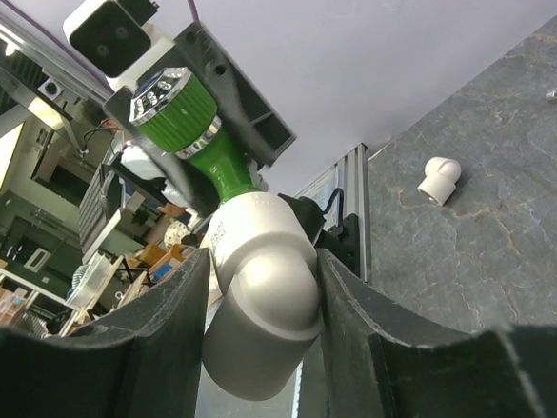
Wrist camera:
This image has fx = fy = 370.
Q: Is the point at (48, 160) at less than 600 cm from the camera? (yes/no)
A: yes
Q: The green faucet at (204, 150) is how far from the camera?
A: about 19.4 cm
Q: Compute the norm of the vector from the elbow at (263, 293) to the green faucet at (204, 150).
A: about 10.5 cm
Q: How far are the point at (517, 144) and the point at (255, 212) from each other?
A: about 43.2 cm
Q: Given the elbow at (263, 293) and the point at (517, 144), return the one farther from the camera.
A: the point at (517, 144)
Q: Let me know the depth of the point at (257, 26).
A: about 66.1 cm
